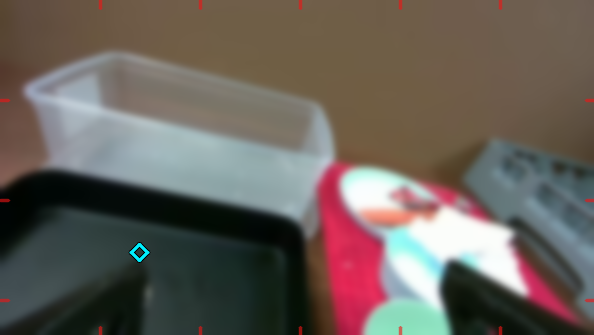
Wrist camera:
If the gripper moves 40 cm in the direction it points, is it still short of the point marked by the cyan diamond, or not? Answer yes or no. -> no
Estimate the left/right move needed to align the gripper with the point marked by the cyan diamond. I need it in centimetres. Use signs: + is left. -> 14.8
